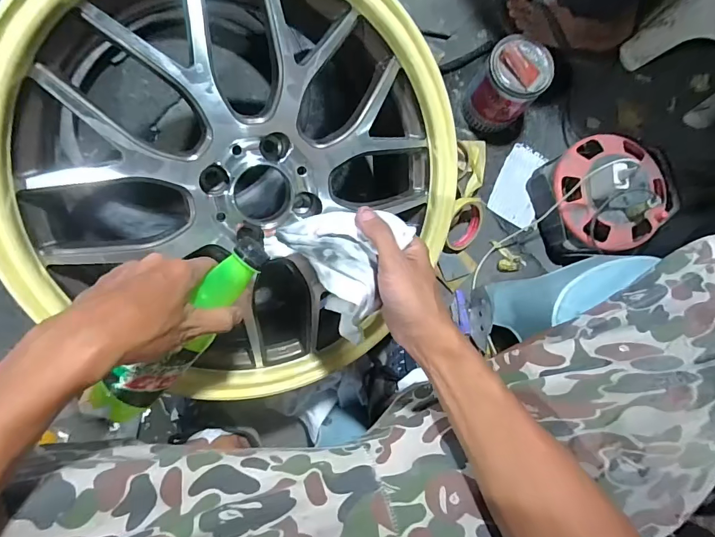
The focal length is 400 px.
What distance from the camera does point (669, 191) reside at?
738mm

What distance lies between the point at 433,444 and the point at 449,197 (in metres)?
0.290

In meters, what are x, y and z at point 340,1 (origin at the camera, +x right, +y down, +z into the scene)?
(-0.017, -0.269, 0.405)

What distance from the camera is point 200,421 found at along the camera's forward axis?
553mm

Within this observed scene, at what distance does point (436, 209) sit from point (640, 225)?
427mm

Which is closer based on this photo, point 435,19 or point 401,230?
point 401,230

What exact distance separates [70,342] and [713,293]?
0.465 m

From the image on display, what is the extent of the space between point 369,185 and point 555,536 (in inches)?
22.44

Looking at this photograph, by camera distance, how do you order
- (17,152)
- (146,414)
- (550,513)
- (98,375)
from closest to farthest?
(98,375) < (550,513) < (17,152) < (146,414)

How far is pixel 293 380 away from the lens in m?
0.494

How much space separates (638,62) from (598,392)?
30.45 inches

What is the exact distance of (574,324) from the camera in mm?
408

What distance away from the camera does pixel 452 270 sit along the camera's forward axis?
27.74 inches

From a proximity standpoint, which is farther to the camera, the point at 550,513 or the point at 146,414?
the point at 146,414

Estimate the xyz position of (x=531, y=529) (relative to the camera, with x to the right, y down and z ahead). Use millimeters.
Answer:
(131, 197, 301)

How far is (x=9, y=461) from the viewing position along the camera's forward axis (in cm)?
21.0

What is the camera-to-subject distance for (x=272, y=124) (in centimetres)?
39.8

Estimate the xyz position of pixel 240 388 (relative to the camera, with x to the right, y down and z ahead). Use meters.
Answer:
(-0.137, 0.141, 0.465)

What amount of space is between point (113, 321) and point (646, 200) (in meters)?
0.744

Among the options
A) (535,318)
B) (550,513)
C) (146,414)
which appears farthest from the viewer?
(146,414)

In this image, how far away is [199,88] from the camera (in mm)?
355

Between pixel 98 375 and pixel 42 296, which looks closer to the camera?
pixel 98 375

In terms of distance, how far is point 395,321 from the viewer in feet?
1.161
